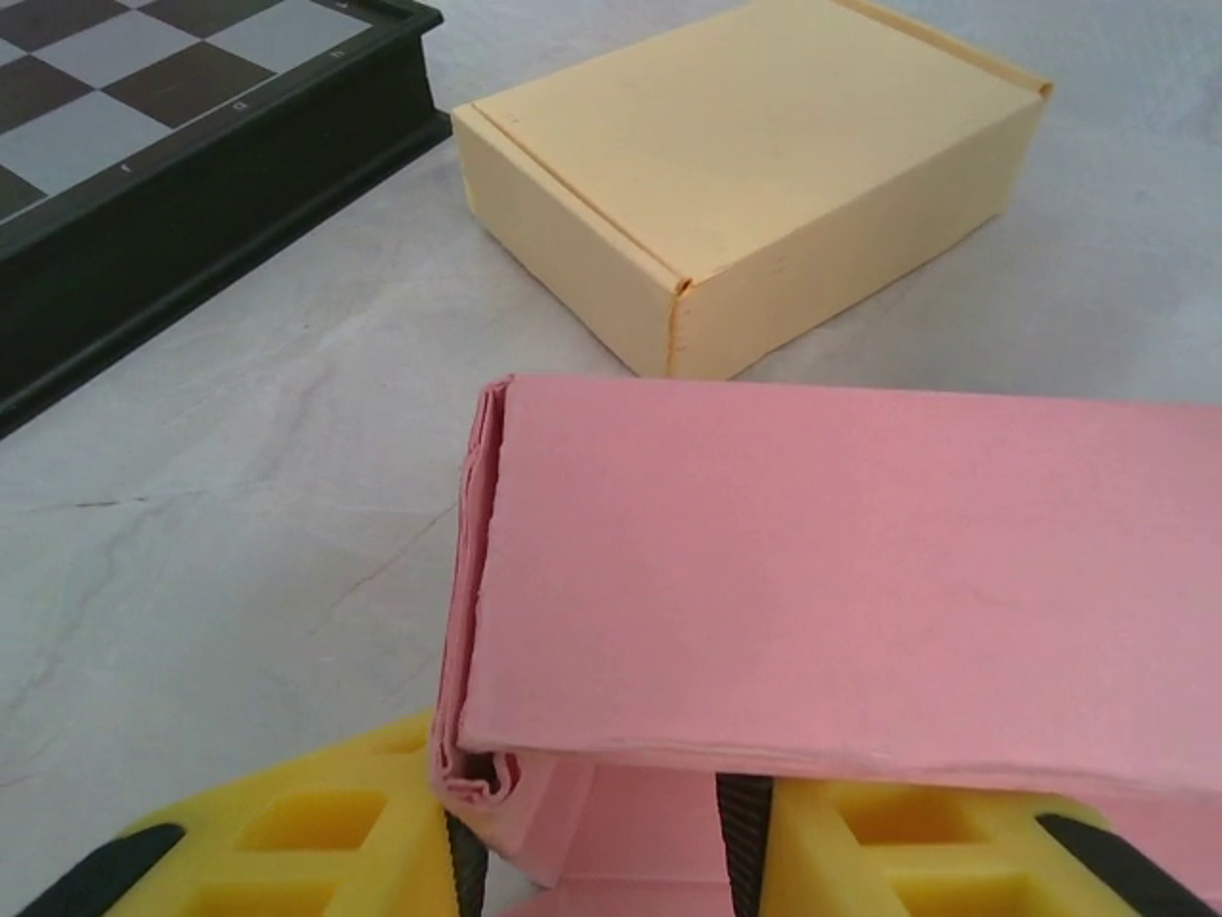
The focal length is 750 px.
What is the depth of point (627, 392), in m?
0.08
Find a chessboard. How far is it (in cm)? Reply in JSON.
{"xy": [149, 109], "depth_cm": 22.8}
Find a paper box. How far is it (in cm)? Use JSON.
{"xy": [846, 583], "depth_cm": 6.7}
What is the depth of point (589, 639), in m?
0.06
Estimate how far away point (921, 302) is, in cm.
23.2
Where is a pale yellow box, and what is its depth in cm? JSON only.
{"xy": [718, 182], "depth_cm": 19.9}
